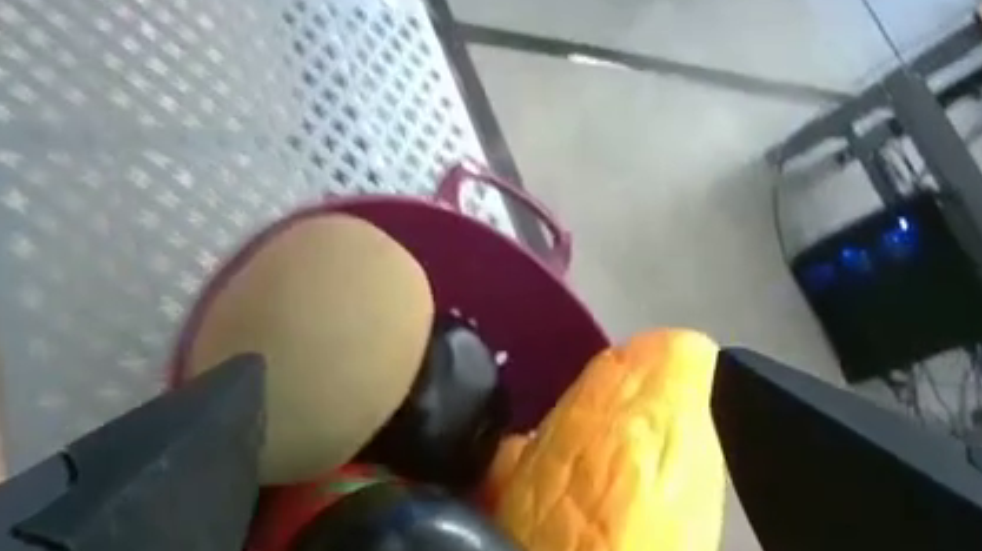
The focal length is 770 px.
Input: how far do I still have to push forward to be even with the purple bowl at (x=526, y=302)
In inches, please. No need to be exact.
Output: Around 5 in.
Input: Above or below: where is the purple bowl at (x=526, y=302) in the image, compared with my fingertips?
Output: Above.
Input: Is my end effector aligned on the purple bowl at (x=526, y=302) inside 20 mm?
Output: Nope.
